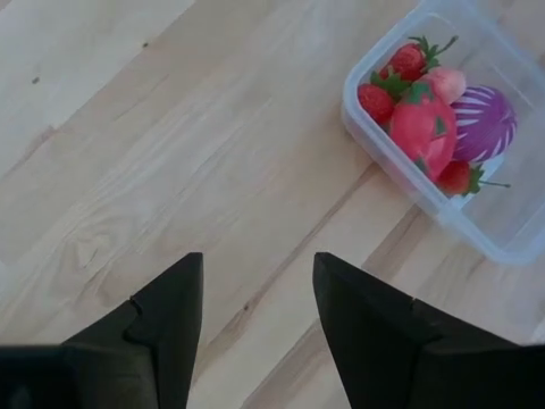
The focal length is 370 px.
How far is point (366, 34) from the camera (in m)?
0.300
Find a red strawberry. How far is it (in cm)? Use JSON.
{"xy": [375, 100], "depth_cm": 25.8}
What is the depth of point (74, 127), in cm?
26.7
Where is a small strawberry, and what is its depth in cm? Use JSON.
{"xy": [458, 181], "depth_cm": 27.2}
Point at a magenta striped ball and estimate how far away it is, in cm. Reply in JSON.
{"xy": [483, 108], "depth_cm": 25.4}
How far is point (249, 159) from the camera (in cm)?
27.9
